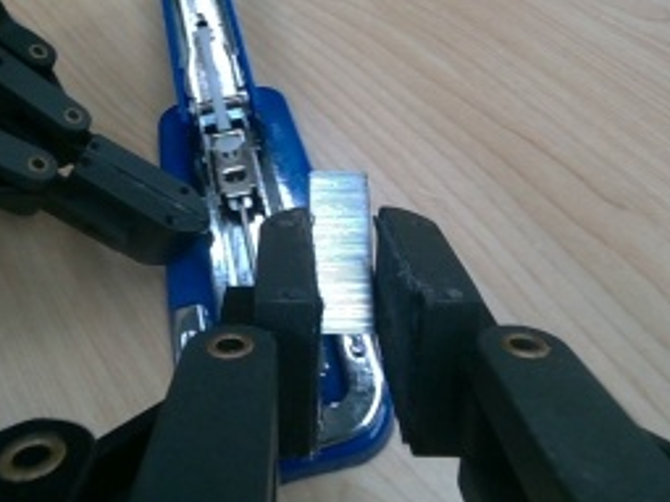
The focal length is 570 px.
The spot at pixel x=618, y=253 from the spot at pixel x=363, y=398, distance (metres)? Answer in a sentence.
Answer: The vector from the spot at pixel x=618, y=253 to the spot at pixel x=363, y=398 has a length of 0.100 meters.
Guess how far the spot at pixel x=363, y=398 is from the lens. (Unit: metres) Answer in a sentence.
Answer: The spot at pixel x=363, y=398 has a depth from the camera of 0.151 meters.
How far from the camera would you say the spot at pixel x=503, y=495 is (metres)? Answer in a sentence.
Answer: The distance from the camera to the spot at pixel x=503, y=495 is 0.067 meters.
Estimate the camera's range to the spot at pixel x=474, y=3. (Unit: metres) Answer in a sentence.
Answer: The spot at pixel x=474, y=3 lies at roughly 0.251 meters from the camera.
Report the depth value at the spot at pixel x=156, y=371. (Unit: metres) Answer in a sentence.
Answer: The scene depth at the spot at pixel x=156, y=371 is 0.169 meters.
What depth would a depth sensor at the camera report for the spot at pixel x=634, y=27 (metres)? Answer in a sentence.
Answer: The image puts the spot at pixel x=634, y=27 at a depth of 0.243 meters.
